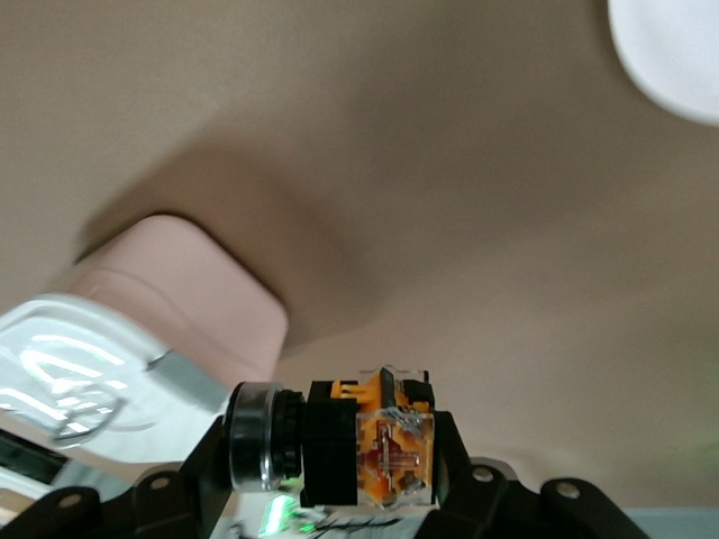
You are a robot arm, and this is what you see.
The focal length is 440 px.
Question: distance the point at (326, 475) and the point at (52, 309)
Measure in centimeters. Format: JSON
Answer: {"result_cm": 27.1}

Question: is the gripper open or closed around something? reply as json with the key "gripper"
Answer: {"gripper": "closed around something"}

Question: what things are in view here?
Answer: there's a pink container with a clear and white lid, a black and orange switch-like part with a clear housing, part of a round white object, and black gripper parts, all against a beige surface.

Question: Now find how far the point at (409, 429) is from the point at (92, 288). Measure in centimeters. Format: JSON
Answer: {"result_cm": 29.5}

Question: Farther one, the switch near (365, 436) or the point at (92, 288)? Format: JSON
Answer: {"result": "point at (92, 288)"}

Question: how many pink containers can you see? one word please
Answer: one

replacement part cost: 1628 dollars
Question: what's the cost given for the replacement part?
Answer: 1628 dollars

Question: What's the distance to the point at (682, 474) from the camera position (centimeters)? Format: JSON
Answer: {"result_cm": 56.2}

